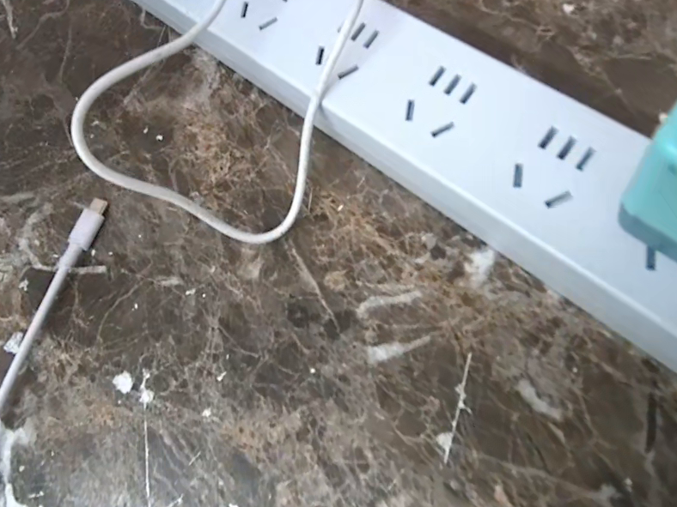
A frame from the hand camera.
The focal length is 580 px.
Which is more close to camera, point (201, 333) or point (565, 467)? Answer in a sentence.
It's point (565, 467).
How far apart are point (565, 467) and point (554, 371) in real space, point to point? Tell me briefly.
Approximately 2.8 centimetres.
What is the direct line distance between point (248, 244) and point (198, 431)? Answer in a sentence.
They're about 7.0 centimetres apart.
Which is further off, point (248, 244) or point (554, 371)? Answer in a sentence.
I'd go with point (248, 244).
